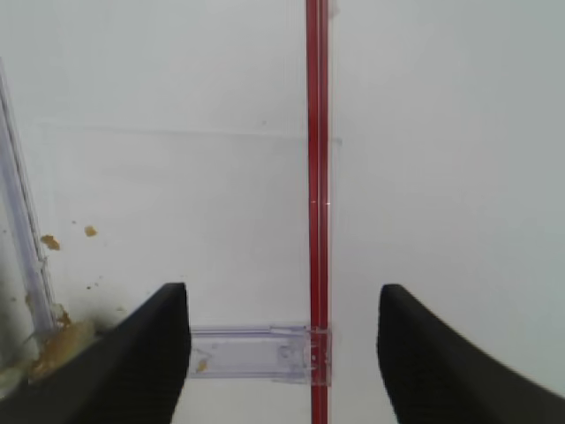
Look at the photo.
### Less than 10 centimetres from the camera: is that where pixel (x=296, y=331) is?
no

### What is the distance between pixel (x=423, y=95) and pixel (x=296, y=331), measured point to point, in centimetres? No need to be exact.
The actual distance between pixel (x=423, y=95) and pixel (x=296, y=331) is close to 15 centimetres.

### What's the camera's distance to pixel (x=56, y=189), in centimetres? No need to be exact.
Pixel (x=56, y=189) appears at a camera distance of 23 centimetres.

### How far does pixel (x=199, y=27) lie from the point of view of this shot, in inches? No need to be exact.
In this image, the depth of pixel (x=199, y=27) is roughly 8 inches.

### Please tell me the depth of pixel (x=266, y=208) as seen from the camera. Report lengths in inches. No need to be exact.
Along the camera's viewing axis, pixel (x=266, y=208) is 9 inches out.

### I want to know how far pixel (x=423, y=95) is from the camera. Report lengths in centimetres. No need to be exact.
Relative to the camera, pixel (x=423, y=95) sits at a depth of 21 centimetres.

